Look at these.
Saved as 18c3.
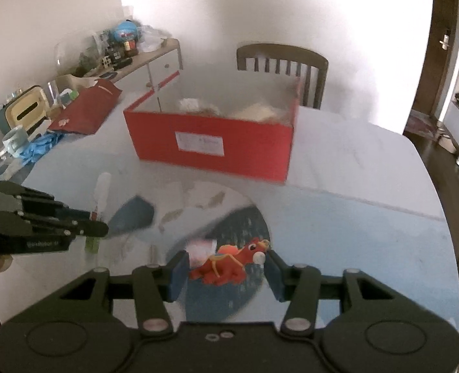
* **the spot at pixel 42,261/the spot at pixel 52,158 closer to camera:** the spot at pixel 42,261
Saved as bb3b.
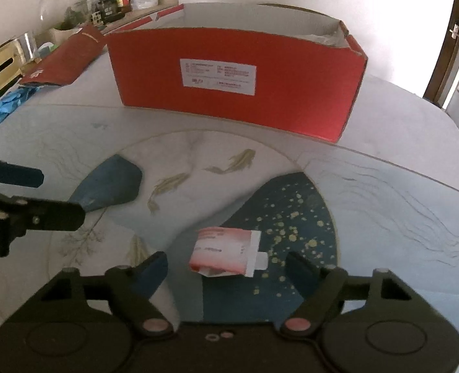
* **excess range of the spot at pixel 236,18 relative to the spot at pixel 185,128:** 8.0cm
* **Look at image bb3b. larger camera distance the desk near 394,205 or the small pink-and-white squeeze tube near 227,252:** the desk
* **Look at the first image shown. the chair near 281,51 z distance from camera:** 101.5cm
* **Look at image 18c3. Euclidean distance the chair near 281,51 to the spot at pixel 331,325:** 120.4cm
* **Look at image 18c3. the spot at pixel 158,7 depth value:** 101.5cm
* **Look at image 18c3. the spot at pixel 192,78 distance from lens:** 51.1cm
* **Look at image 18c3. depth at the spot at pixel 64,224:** 19.6cm
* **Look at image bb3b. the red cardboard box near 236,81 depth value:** 22.8cm
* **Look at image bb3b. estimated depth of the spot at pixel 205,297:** 14.8cm
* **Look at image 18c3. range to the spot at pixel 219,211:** 34.6cm
